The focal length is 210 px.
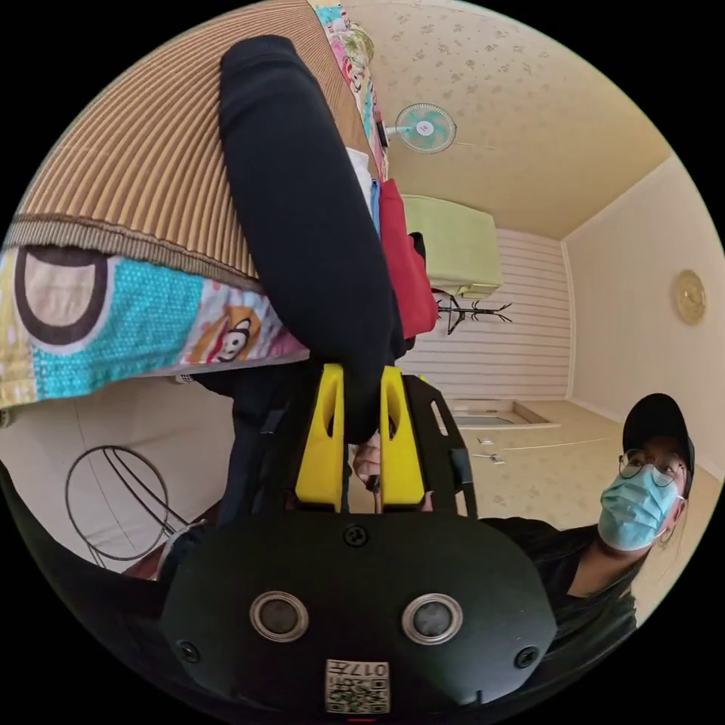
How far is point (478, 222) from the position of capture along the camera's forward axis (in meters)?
2.185

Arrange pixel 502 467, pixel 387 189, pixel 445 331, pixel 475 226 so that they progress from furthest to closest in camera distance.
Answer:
1. pixel 445 331
2. pixel 475 226
3. pixel 502 467
4. pixel 387 189

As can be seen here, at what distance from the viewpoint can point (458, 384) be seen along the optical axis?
10.301 ft

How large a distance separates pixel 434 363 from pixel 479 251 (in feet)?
5.695

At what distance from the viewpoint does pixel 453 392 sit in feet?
10.433

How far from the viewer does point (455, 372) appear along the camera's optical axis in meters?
3.120

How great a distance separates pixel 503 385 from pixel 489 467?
2244 millimetres

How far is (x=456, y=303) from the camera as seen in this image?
2806mm

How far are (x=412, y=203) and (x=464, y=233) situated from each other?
785 mm

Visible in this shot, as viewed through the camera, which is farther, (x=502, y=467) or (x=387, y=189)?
(x=502, y=467)

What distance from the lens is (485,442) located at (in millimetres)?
1705

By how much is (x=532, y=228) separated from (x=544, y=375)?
2.415 m

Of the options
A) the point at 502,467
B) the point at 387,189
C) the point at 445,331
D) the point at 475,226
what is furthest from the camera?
the point at 445,331

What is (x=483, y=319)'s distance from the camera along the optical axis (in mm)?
2905

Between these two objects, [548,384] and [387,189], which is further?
[548,384]

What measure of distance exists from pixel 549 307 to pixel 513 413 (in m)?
1.863

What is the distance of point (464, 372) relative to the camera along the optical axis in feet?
10.142

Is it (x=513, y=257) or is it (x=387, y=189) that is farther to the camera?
(x=513, y=257)

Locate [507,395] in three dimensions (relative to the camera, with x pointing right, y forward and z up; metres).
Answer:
(2.319, 3.028, -0.404)

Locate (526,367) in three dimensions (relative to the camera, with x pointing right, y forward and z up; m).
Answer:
(2.606, 2.902, 0.052)

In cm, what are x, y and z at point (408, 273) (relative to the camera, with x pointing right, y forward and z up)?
(12.0, 55.7, 27.5)

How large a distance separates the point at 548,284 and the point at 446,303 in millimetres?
1961

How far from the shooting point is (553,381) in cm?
281.1
